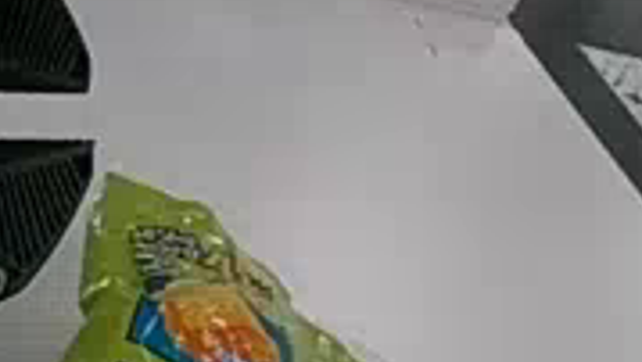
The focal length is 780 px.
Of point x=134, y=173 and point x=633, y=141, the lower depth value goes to point x=134, y=173.
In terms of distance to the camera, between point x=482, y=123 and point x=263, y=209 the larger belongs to point x=482, y=123.
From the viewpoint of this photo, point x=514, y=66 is 713 millimeters away.
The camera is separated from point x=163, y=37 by 501 millimeters.
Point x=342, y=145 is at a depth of 510 millimeters.
